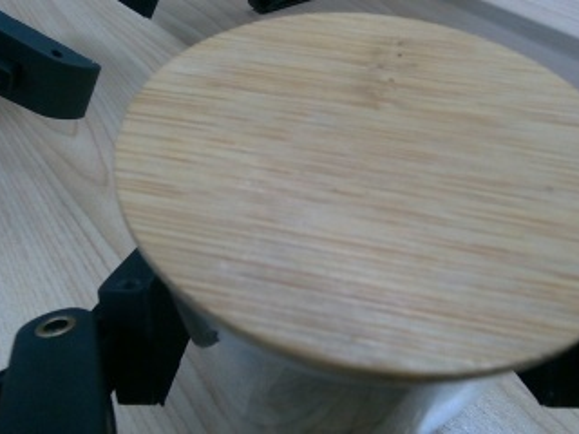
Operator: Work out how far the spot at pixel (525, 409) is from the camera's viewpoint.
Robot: 4.2 inches
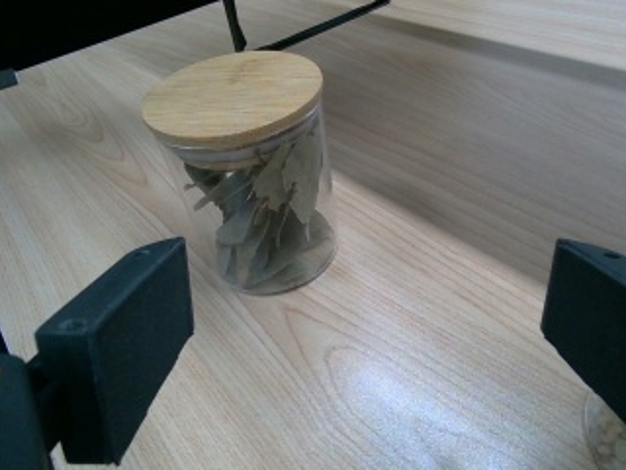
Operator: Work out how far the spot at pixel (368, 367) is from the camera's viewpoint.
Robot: 6.4 inches
